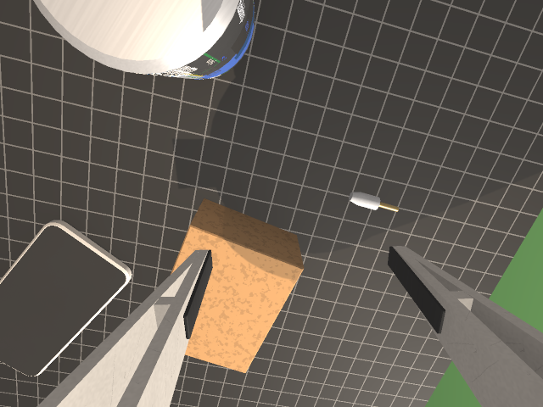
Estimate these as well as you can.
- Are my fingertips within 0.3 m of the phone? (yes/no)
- Yes.
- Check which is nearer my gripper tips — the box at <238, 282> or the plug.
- The box.
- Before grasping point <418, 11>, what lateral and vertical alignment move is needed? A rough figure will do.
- Right 0.09 m, up 0.10 m.
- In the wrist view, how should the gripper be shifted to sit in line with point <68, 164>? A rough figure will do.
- Left 0.16 m, up 0.00 m.
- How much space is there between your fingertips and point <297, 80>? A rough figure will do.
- 0.15 m.
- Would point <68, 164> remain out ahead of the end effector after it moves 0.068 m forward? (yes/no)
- Yes.
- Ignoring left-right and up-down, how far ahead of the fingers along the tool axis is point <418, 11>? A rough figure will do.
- 0.14 m.
